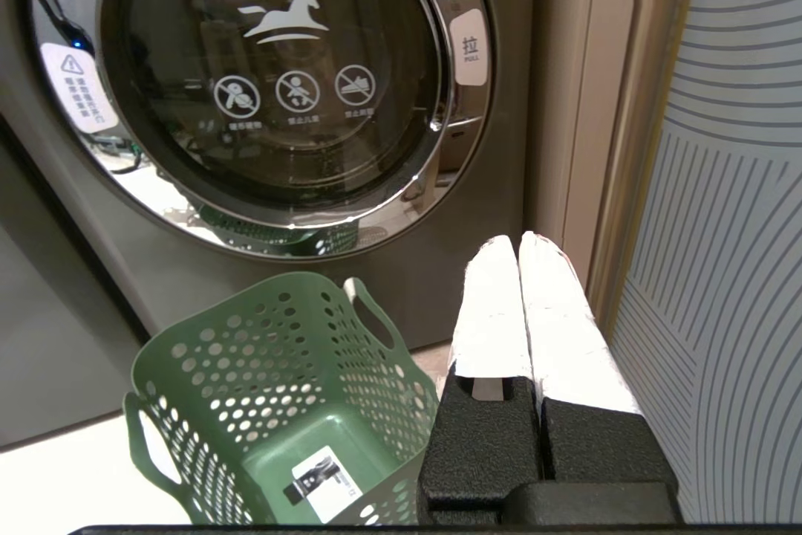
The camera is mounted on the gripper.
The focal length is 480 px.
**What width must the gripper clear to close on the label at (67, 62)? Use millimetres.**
Looks like 50 mm.

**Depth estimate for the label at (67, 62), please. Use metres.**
The label at (67, 62) sits about 0.523 m away.

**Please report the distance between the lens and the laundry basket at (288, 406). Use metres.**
Looks like 0.824 m.

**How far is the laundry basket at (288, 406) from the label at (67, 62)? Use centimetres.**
56.2 cm

